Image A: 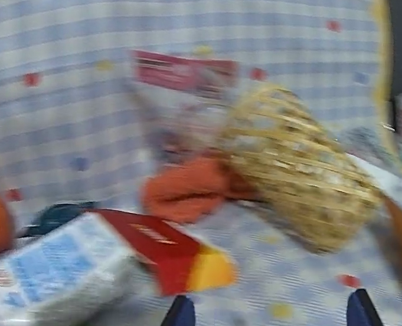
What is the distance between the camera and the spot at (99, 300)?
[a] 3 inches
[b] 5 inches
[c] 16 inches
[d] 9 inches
[d]
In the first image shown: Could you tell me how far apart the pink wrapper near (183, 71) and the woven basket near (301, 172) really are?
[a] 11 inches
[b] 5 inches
[b]
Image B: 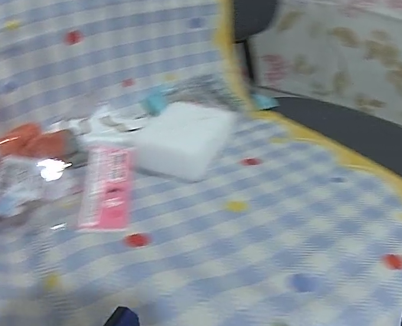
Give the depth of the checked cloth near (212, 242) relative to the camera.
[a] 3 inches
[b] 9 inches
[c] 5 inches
[b]
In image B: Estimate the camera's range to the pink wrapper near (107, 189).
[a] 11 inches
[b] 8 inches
[a]
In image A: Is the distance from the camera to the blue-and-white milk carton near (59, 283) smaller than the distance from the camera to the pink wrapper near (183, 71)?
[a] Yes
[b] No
[a]
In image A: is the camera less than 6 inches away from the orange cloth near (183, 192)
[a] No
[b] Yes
[a]
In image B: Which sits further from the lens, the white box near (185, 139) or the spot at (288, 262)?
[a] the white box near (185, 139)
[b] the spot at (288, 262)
[a]
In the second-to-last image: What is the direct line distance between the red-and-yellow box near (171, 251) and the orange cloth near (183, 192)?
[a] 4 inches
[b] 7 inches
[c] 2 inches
[a]
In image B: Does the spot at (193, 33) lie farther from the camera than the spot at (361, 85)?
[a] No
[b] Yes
[a]
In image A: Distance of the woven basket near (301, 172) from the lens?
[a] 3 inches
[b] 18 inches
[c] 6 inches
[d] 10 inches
[d]
